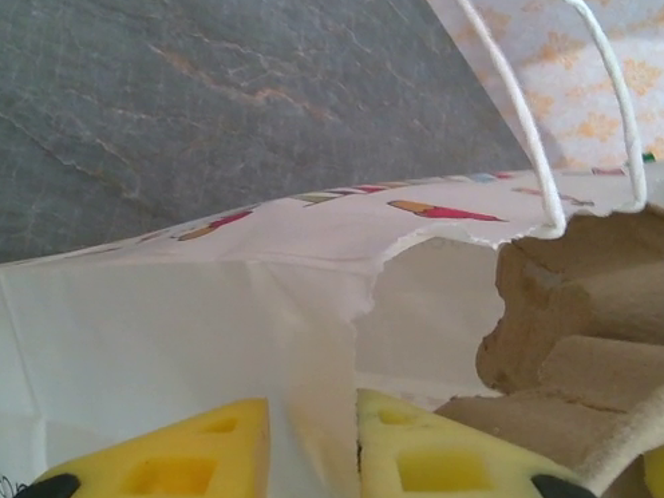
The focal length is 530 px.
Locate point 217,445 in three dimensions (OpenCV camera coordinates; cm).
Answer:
(-1.6, 2.7, 7.2)

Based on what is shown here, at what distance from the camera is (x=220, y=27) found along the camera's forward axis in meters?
0.385

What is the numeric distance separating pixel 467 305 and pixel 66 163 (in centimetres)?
23.6

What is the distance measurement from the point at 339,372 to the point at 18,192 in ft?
0.872

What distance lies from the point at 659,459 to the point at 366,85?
43.1 cm

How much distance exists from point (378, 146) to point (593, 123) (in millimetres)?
381

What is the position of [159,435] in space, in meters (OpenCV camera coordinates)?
(-0.024, 0.026, 0.074)

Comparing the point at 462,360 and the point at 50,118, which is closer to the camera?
the point at 462,360

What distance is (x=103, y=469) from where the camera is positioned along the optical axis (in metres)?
0.066

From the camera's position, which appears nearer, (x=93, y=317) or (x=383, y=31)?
(x=93, y=317)

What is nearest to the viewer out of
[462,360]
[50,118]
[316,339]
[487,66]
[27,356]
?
[316,339]

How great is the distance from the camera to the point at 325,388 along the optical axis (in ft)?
0.278

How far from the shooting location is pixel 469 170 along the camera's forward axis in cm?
66.1

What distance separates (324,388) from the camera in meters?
0.085

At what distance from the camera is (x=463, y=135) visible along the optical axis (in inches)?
25.72

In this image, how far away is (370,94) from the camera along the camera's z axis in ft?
1.695

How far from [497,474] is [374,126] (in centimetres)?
47.8

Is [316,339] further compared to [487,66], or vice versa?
[487,66]

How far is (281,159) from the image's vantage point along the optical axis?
0.425 metres

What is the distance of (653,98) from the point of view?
26.16 inches

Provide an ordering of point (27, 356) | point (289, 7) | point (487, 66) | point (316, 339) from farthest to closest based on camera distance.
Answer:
point (487, 66)
point (289, 7)
point (27, 356)
point (316, 339)

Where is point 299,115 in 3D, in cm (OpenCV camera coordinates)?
(-2.8, -11.3, 44.2)

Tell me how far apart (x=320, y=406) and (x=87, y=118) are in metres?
0.285
